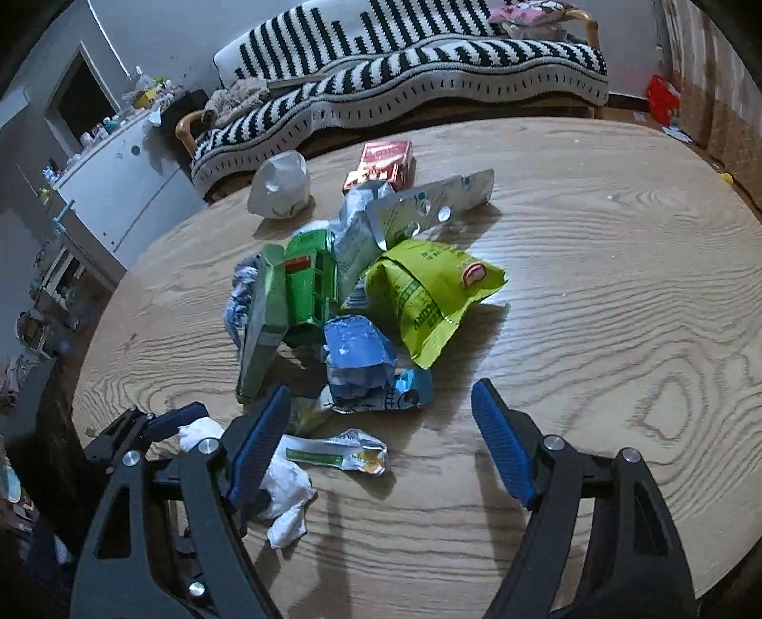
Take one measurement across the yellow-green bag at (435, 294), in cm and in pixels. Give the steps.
Real size ≈ 5.4 cm
Edges: (387, 251), (462, 319)
Size in pixels = sqrt((462 - 387)^2 + (319 - 251)^2) = 101 px
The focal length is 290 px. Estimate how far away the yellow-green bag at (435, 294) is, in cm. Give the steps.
Distance from the camera = focal length * real size / size in pixels = 290 * 5.4 / 101 = 15.5 cm
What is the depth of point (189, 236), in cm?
42.2
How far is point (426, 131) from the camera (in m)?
0.34
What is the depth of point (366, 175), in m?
0.27
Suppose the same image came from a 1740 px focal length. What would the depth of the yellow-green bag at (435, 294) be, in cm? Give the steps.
Distance from the camera = focal length * real size / size in pixels = 1740 * 5.4 / 101 = 93.0 cm
